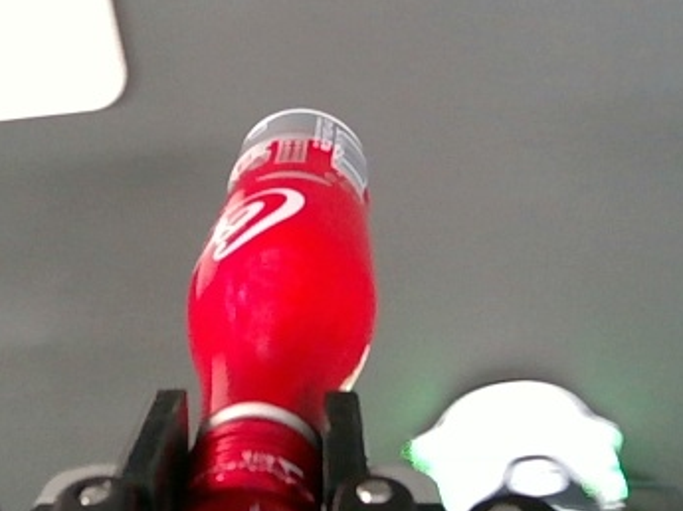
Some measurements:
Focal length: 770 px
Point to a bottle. 284,270
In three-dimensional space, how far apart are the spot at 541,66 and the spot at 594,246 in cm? 16.9
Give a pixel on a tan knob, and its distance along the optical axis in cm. No tan knob in this image.
